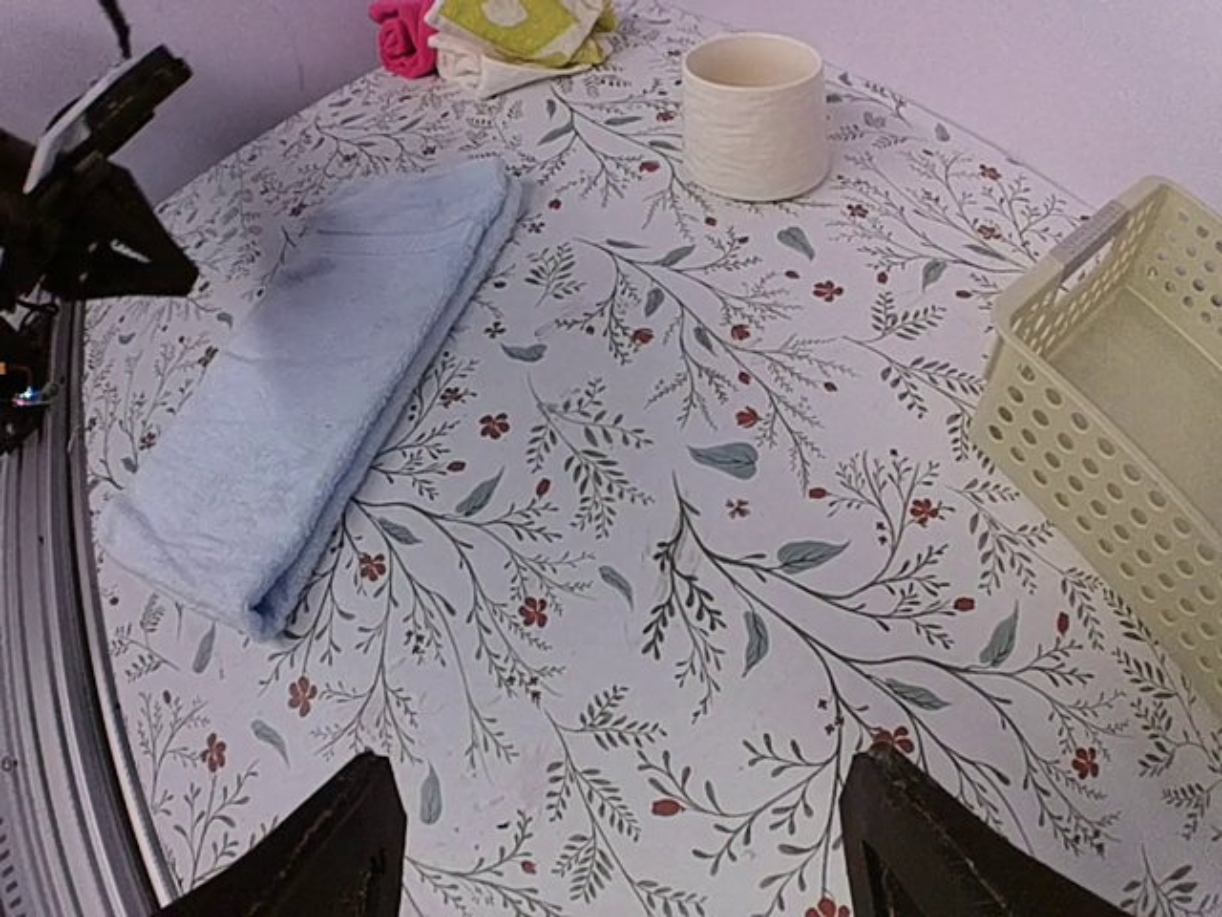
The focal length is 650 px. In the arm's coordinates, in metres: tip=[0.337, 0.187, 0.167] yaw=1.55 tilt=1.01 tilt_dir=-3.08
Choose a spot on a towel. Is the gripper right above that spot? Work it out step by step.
Towel: pixel (226, 516)
Spot straight below the gripper: (677, 805)
Gap right in the picture: about -0.252 m
Gap up in the picture: about 0.146 m
Picture right, in the arm's axes = (cos(yaw), sin(yaw)) = (cos(1.55), sin(1.55)) = (0.021, 1.000)
Picture up, in the arm's axes = (-sin(yaw), cos(yaw)) = (-1.000, 0.021)
Move = gap right * picture right + gap up * picture up = -0.252 * (0.021, 1.000) + 0.146 * (-1.000, 0.021) = (-0.151, -0.249) m
Goal = tip + move = (0.337, 0.187) + (-0.151, -0.249) = (0.186, -0.062) m
Distance to move = sqrt((-0.151)^2 + (-0.249)^2) = 0.291 m
Lined up (within 0.02 m)? 0.291 >= 0.02, so no
